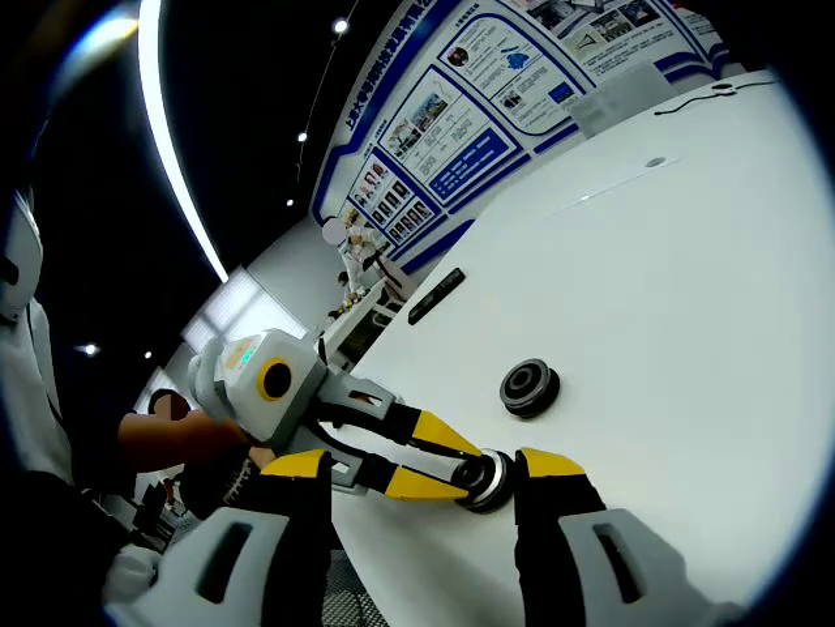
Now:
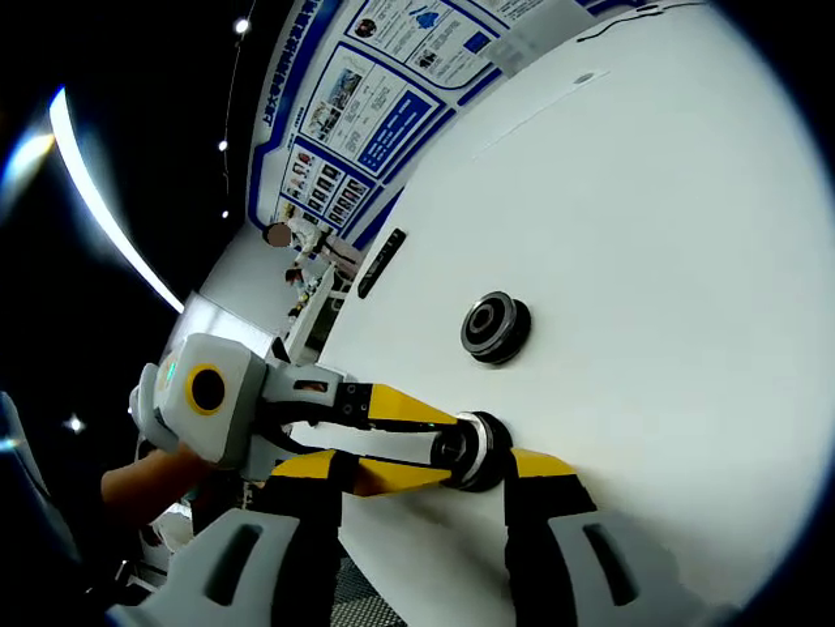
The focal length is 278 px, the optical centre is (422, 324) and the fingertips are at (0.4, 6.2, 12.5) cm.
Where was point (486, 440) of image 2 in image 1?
[501, 474]
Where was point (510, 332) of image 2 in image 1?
[541, 395]
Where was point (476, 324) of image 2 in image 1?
[515, 382]
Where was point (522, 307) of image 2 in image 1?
[555, 376]
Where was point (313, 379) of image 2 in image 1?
[369, 393]
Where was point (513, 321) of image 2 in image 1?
[545, 387]
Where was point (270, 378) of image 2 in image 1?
[328, 381]
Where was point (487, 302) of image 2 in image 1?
[527, 366]
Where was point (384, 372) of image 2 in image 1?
[422, 400]
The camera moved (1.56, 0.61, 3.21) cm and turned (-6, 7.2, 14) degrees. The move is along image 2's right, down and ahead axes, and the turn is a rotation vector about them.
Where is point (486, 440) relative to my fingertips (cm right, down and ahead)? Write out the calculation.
Match in image 1: (501, 474)
Lens distortion: too large to triangulate
Depth by eye ≈ 12.0 cm
Right of the camera ≈ 3.0 cm
Down from the camera ≈ 5.4 cm
From the fingertips = (right, down, depth) − fingertips = (3.0, 5.4, 12.0) − (0.4, 6.2, 12.5) = (2.6, -0.8, -0.5) cm
Between the fingers? maybe
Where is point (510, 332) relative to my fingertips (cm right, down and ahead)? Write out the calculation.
Match in image 1: (541, 395)
Lens distortion: small
Without the rotation = (541, 395) rotated by (6, -7.2, -14) degrees = (510, 338)
Parallax in y = 338 − 332 = 6 px, too small to triangulate
Depth by eye ≈ 14.7 cm
Right of the camera = (x − centre x) × depth ÷ focal length = (510 − 422) × 14.7 ÷ 278 = 4.7 cm
Down from the camera = (y − centre y) × depth ÷ focal length = (332 − 324) × 14.7 ÷ 278 = 0.4 cm
From the fingertips = (right, down, depth) − fingertips = (4.7, 0.4, 14.7) − (0.4, 6.2, 12.5) = (4.3, -5.8, 2.2) cm
Between the fingers? no
